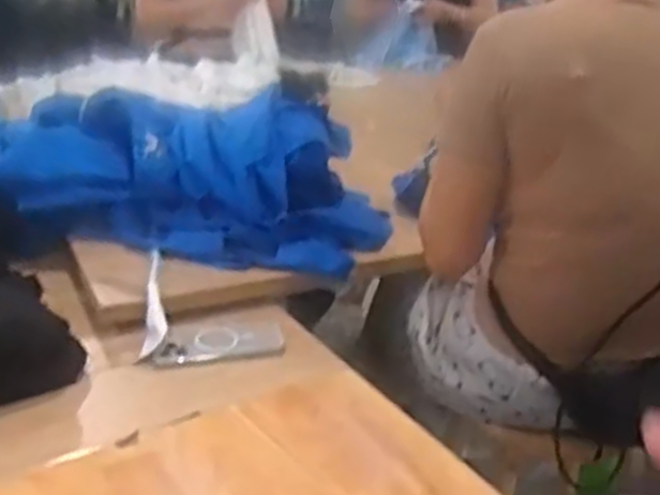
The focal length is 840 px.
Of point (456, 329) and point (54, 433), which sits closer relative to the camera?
point (54, 433)

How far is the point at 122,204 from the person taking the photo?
122.1cm

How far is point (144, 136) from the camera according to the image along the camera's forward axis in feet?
3.895

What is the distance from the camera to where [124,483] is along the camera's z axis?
2.626 ft

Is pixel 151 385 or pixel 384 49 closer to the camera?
pixel 151 385

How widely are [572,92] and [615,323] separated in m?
0.295

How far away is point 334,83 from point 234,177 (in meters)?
0.976

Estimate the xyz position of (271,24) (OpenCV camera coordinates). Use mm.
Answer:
(-153, -585, 2202)

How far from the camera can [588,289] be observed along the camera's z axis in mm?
997

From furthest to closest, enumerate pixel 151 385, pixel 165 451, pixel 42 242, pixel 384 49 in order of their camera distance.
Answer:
pixel 384 49 > pixel 42 242 > pixel 151 385 > pixel 165 451

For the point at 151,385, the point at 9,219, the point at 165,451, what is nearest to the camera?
the point at 165,451

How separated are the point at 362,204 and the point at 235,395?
47.9cm

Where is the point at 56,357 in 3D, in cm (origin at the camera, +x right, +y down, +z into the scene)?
(-30.6, 12.3, 94.2)

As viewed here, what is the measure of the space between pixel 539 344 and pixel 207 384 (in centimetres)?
41.3

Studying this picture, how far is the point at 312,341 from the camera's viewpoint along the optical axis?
105.8 cm

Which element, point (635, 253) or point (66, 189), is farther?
point (66, 189)

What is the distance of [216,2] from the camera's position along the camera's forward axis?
2.305 m

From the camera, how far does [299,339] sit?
3.465ft

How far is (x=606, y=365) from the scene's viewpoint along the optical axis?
1.043 meters

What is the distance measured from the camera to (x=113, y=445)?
0.851 m

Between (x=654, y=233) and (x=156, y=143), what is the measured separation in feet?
2.166

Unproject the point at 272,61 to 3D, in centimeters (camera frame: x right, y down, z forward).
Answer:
(-15.3, -49.5, 223.7)

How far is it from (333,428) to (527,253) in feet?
1.042
